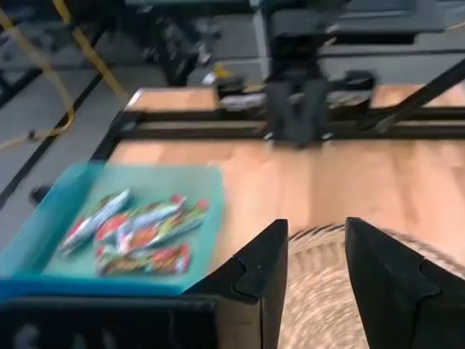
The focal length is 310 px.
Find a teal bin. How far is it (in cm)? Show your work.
Position in the image: (30, 262)
Opposite edges: (21, 227), (217, 232)
Size in the image = sqrt((217 - 21)^2 + (232 - 227)^2) = 196 px
Physical size ≈ 26.2 cm
Depth = focal length * physical size / size in the image = 310 * 26.2 / 196 = 41.4 cm
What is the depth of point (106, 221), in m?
0.462
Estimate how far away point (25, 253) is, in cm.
40.8
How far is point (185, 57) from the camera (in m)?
2.502
